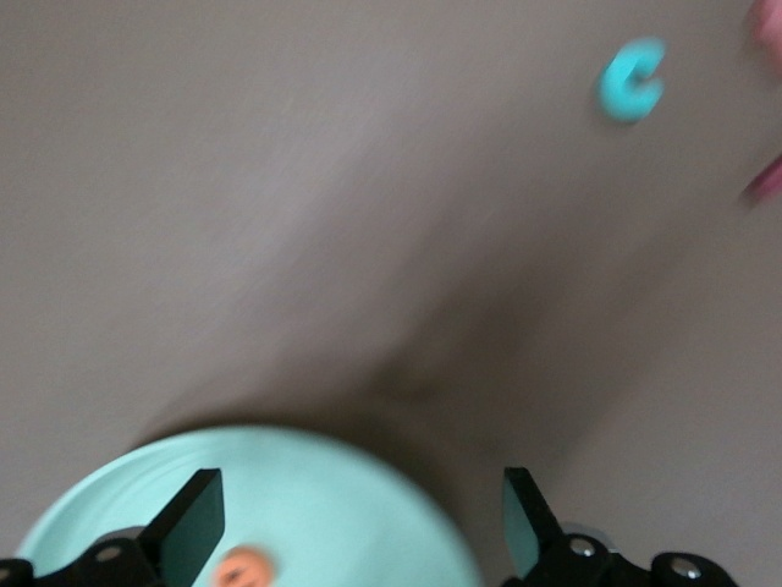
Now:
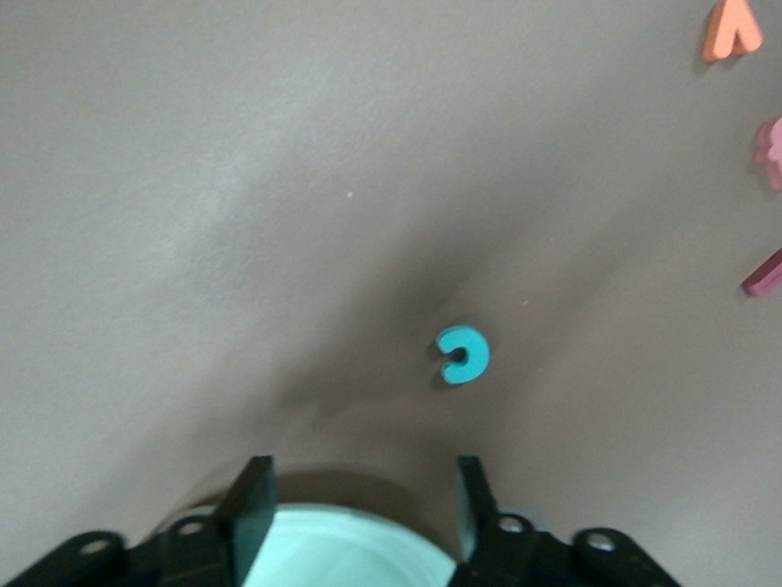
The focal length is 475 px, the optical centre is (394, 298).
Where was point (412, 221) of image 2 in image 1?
[356, 126]
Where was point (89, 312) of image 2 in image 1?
[41, 236]
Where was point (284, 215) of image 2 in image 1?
[222, 128]
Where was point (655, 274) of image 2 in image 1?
[640, 172]
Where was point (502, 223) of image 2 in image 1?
[455, 122]
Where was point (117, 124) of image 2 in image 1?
[51, 43]
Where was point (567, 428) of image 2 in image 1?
[549, 352]
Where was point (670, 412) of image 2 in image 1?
[671, 333]
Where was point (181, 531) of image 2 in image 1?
on the gripper
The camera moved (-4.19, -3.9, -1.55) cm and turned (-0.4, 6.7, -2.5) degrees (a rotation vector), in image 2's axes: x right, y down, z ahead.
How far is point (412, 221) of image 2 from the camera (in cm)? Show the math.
Match in image 1: (356, 126)
Lens distortion: small
With the camera's turn undone = (356, 126) rotated by (0.4, -6.7, 2.5) degrees = (307, 117)
Parallax in x = 307 − 412 = -105 px
Pixels from centre = 307 − 394 = -87 px
Depth = (focal length × move right − pixels from centre × move ahead) ÷ parallax = (475 × (-4.19) − (-87) × (-1.55)) ÷ (-105) = (-1990.25 − 134.85) ÷ (-105) = -2125.1 ÷ (-105) = 20.2 cm
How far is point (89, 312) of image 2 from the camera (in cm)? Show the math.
Match in image 1: (41, 236)
Lens distortion: small
With the camera's turn undone = (41, 236) rotated by (0.4, -6.7, 2.5) degrees = (-51, 208)
Parallax in x = -51 − 89 = -140 px
Pixels from centre = -51 − 394 = -445 px
Depth = (focal length × move right − pixels from centre × move ahead) ÷ parallax = (475 × (-4.19) − (-445) × (-1.55)) ÷ (-140) = (-1990.25 − 689.75) ÷ (-140) = -2680 ÷ (-140) = 19.1 cm
